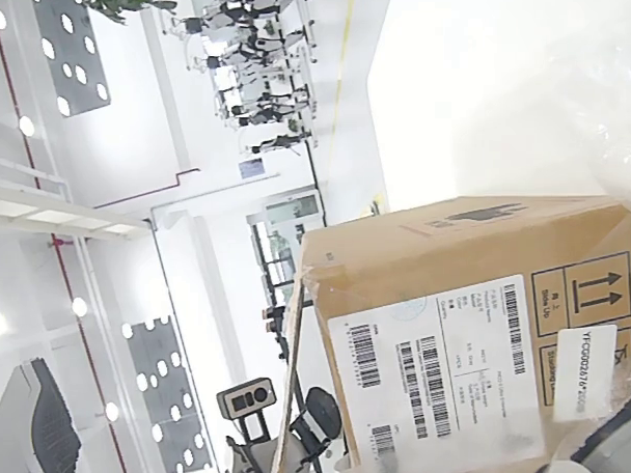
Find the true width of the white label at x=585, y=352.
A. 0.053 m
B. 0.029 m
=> B.
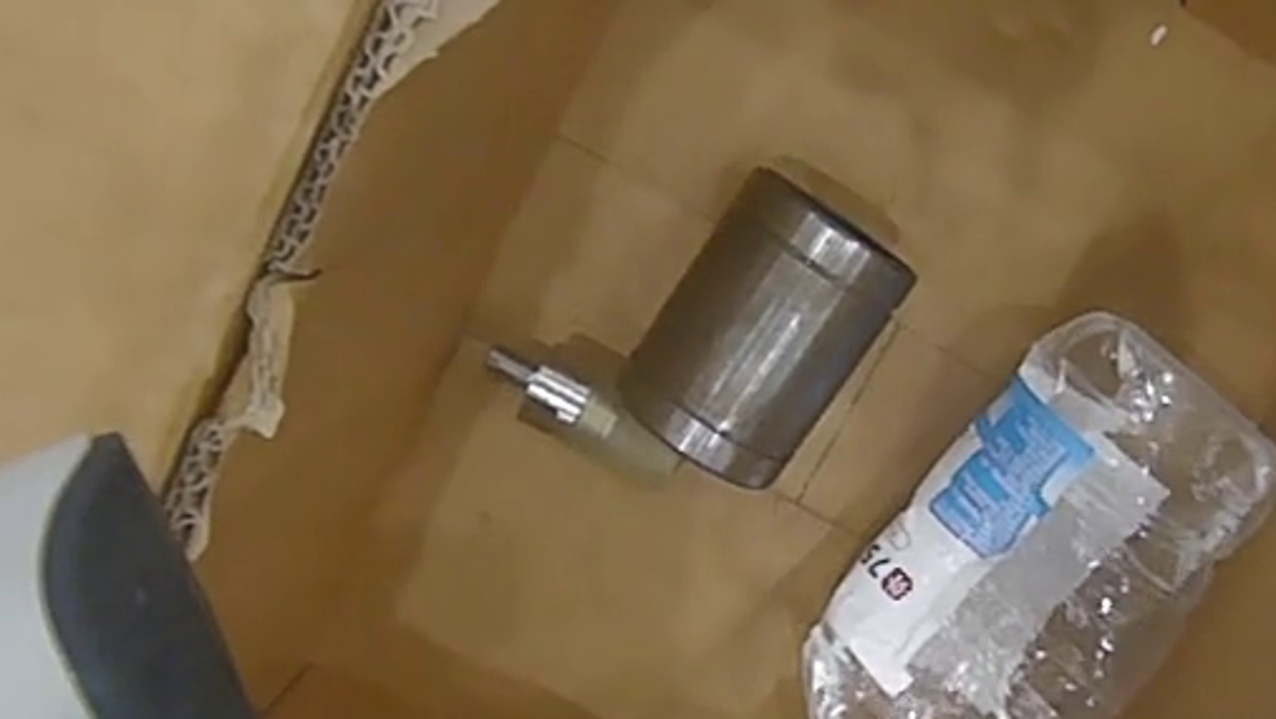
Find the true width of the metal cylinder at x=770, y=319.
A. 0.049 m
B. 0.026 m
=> A.
